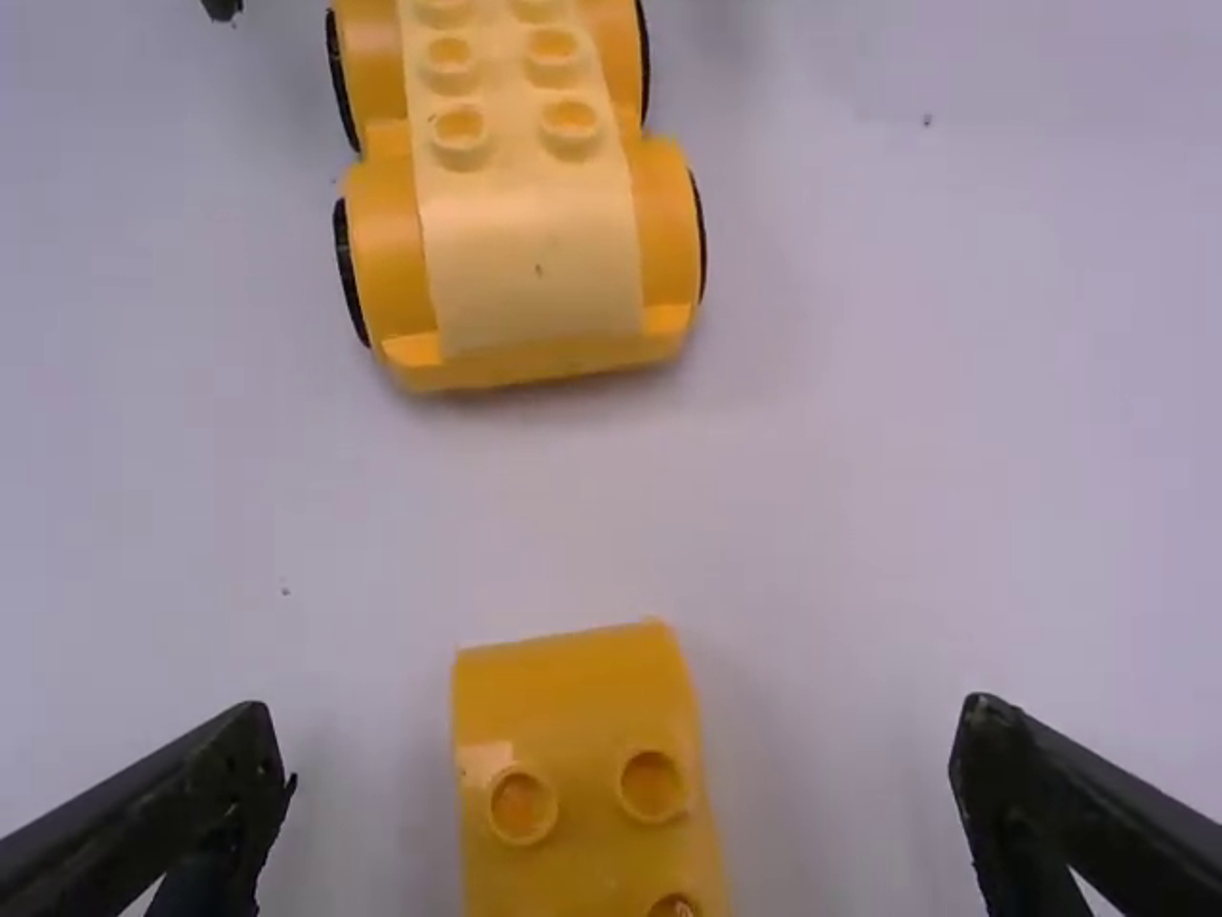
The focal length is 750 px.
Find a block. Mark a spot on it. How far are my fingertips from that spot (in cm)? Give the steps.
Where the fingertips would meet: pixel (618, 742), depth ~ 9.5 cm
Block: pixel (581, 746), depth ~ 9.4 cm
Forward = object depth - fingertip depth = 9.4 - 9.5 = -0.1 cm
Right of the fingertips ~ -0.5 cm
Down from the fingertips ~ 0.0 cm
Total distance = sqrt(forward**2 + right**2 + down**2) = sqrt((-0.1)**2 + (-0.5)**2 + 0.0**2) = 0.5 cm
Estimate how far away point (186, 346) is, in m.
0.14
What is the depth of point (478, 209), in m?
0.11
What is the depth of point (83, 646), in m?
0.12
